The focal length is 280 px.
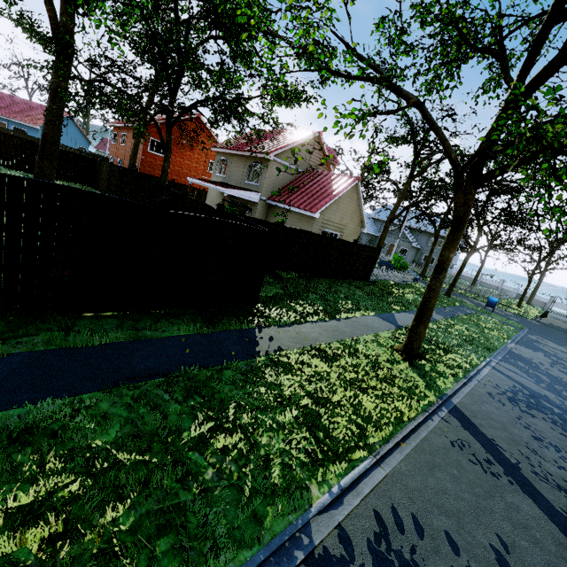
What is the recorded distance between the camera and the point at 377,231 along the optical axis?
5400 centimetres

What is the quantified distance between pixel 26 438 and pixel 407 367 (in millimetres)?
8180

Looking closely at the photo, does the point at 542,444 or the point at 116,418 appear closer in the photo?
the point at 116,418

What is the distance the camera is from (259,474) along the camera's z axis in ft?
11.8

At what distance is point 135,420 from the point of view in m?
3.83

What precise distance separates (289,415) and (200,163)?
114ft

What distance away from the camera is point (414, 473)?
452 cm

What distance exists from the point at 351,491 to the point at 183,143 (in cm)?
3560

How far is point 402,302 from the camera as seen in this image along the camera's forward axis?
16375mm

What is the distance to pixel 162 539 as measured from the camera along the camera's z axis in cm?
274

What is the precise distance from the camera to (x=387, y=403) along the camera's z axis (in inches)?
237

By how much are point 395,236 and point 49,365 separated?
167ft

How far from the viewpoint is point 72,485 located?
2873mm

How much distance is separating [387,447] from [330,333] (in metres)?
4.14

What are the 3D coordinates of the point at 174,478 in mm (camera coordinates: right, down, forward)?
(-1248, 2246, 3260)

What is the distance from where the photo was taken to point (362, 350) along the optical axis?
8.12 metres

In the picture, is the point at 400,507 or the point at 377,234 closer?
the point at 400,507

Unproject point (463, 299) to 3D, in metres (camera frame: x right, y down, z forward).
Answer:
(17.83, 1.53, 28.03)

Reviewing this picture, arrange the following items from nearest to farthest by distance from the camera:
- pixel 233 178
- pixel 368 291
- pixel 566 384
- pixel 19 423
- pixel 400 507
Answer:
pixel 19 423 → pixel 400 507 → pixel 566 384 → pixel 368 291 → pixel 233 178

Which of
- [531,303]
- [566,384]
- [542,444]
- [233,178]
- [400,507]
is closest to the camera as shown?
[400,507]

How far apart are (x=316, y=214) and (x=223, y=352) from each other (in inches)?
578

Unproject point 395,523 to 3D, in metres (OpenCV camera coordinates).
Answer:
(1.43, 3.07, 3.63)

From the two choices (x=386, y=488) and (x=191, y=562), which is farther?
(x=386, y=488)
